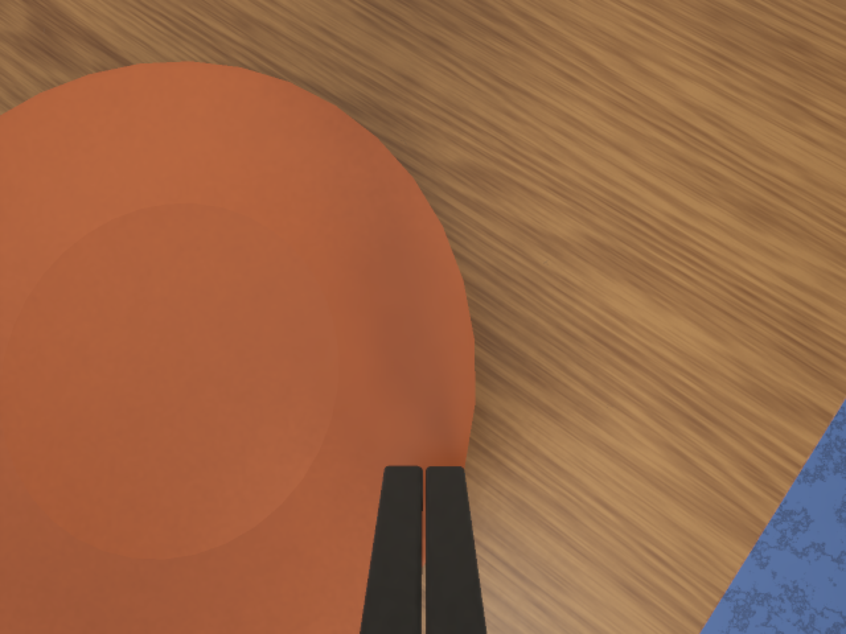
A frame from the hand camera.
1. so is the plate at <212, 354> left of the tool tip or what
yes
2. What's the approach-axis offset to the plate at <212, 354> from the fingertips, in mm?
48 millimeters
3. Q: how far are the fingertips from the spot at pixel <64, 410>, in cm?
15 centimeters
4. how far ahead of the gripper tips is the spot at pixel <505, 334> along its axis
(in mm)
48 millimeters
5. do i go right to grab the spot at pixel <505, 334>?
yes
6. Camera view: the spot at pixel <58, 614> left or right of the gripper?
left
